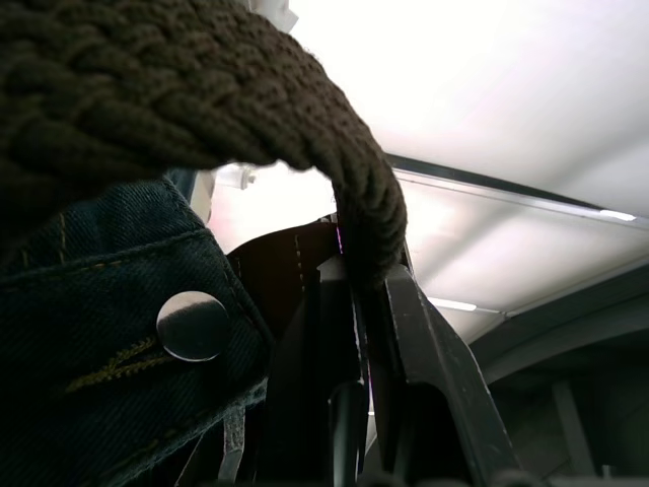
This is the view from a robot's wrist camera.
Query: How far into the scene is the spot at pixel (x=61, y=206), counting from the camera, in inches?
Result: 2.4 in
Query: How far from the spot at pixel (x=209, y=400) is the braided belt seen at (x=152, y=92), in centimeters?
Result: 7.2 cm
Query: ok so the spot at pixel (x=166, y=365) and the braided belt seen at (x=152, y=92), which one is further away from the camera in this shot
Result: the spot at pixel (x=166, y=365)
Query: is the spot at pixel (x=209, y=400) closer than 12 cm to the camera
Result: yes
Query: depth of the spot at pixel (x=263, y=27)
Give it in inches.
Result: 2.6 in
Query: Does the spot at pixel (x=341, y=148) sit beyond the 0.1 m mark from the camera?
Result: no
